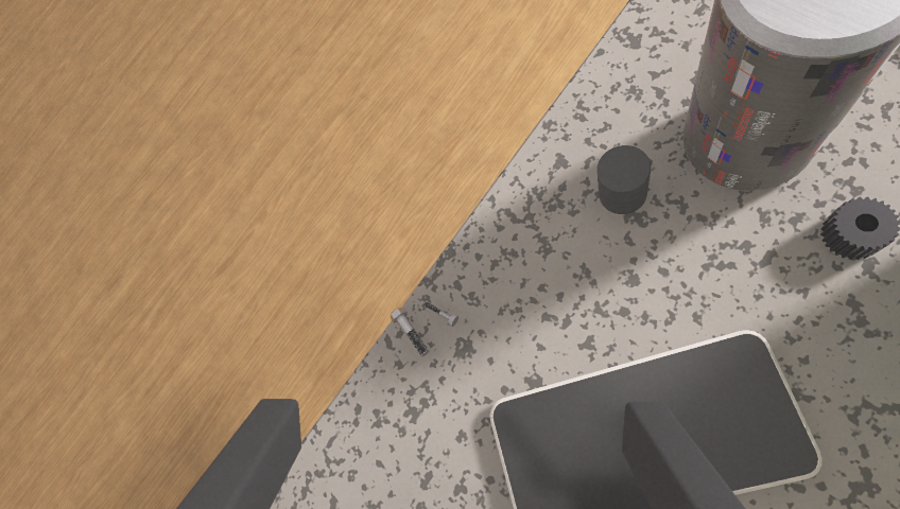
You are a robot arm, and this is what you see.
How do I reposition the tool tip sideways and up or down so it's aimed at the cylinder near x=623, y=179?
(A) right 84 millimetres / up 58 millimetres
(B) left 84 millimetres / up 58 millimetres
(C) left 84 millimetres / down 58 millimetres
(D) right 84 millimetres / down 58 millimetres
(A)
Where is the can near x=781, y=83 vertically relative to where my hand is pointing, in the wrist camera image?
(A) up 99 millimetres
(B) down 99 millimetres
(A)
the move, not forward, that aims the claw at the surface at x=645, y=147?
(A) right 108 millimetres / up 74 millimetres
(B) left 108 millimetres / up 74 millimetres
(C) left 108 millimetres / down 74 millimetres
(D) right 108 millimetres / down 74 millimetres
(A)
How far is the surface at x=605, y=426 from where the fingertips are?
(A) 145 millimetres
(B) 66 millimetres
(A)
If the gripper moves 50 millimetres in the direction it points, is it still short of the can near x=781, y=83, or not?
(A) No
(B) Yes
(B)
